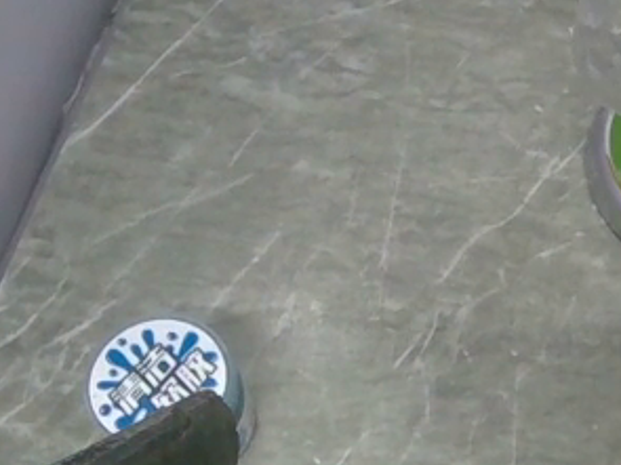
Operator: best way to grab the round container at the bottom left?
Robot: Grip its sides gently, keep upright
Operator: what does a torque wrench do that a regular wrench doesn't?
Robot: It lets you tighten a fastener to a specific torque.
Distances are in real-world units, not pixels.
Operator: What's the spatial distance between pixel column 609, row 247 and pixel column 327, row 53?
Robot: 21.1cm
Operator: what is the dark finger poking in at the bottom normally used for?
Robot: It's normally used for gripping and holding objects.
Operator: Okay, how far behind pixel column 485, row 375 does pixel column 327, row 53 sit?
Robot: 10.0cm
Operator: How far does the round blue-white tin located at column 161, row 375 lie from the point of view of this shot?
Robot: 42.4cm
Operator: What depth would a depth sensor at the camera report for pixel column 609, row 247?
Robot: 50.9cm
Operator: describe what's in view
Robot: A grey-green marbled surface with pale veins fills most of the frame. A round container with printed characters on its top sits at the bottom left, partly hidden by a dark gripper finger. A grey edge runs down the left side, and a curved grey rim with some green inside is cut off at the right.
